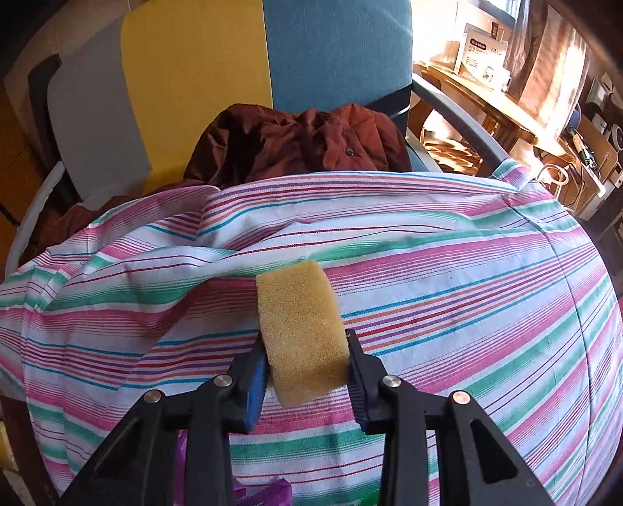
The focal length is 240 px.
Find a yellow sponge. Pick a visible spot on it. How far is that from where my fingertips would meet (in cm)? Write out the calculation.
Where the fingertips would meet: at (308, 337), depth: about 12.9 cm
Yellow sponge: at (301, 334), depth: about 10.0 cm
Ahead = object depth - fingertip depth = 10.0 - 12.9 = -2.9 cm
Right of the fingertips: about -0.3 cm
Down from the fingertips: about -1.0 cm
Distance = sqrt(ahead^2 + right^2 + down^2) = sqrt((-2.9)^2 + (-0.3)^2 + (-1.0)^2) = 3.1 cm
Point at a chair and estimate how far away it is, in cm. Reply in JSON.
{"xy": [218, 78], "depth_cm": 39.9}
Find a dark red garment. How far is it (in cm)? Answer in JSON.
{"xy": [303, 144], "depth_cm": 27.7}
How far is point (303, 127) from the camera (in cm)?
28.5
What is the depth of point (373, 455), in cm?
11.7
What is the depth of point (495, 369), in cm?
13.5
